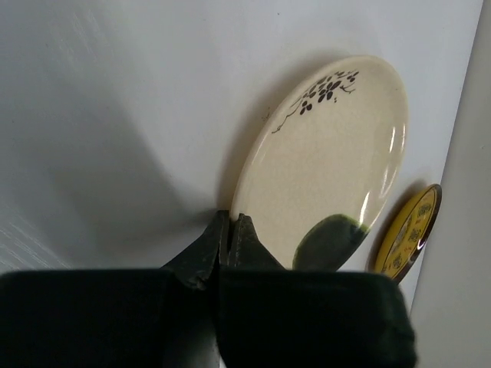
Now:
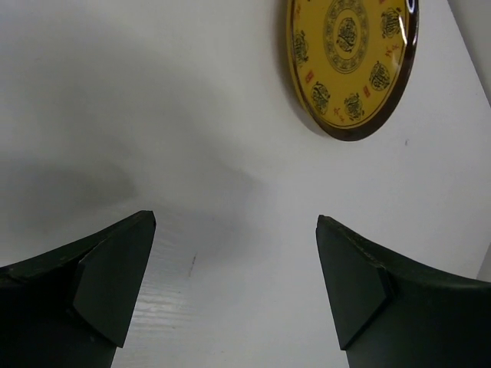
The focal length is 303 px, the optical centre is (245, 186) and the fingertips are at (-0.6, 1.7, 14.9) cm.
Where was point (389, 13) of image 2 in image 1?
[415, 230]
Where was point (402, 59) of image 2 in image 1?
[411, 255]
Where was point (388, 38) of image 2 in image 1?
[409, 242]
